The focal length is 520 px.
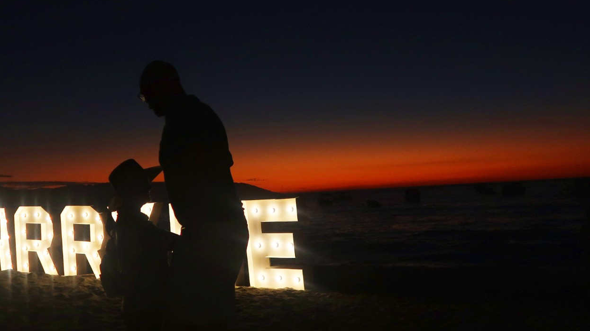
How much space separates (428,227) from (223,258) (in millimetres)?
30342

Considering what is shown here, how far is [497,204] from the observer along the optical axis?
5231 cm

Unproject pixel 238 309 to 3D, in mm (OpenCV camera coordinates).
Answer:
(-673, 1715, 6171)

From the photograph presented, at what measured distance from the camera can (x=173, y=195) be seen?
2.72m

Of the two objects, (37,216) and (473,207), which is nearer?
(37,216)

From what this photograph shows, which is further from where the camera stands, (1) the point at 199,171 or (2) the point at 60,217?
(2) the point at 60,217

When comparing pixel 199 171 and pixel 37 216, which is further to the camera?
pixel 37 216

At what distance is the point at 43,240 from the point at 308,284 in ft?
15.0

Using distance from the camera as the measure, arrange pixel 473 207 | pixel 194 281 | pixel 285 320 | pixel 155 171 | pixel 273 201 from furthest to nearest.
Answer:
pixel 473 207 > pixel 273 201 > pixel 285 320 > pixel 155 171 > pixel 194 281

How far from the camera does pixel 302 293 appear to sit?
720 centimetres

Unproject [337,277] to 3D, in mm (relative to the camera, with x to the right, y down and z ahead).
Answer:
(599, 1599, 7519)

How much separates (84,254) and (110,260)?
4.51m

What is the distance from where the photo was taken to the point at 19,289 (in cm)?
735

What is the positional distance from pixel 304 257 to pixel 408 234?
9.40m

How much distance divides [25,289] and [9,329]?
7.89ft

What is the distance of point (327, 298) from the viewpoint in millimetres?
6766

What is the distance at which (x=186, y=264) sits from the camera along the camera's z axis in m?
2.65

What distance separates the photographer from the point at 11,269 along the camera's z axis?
9.03 m

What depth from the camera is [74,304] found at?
6.46 metres

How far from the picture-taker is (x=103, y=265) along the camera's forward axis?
4222mm

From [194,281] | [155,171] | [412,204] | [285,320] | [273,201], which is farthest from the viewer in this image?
[412,204]

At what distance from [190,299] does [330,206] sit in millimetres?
75589

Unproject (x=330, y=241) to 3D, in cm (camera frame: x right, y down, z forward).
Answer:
(178, 382, 2647)
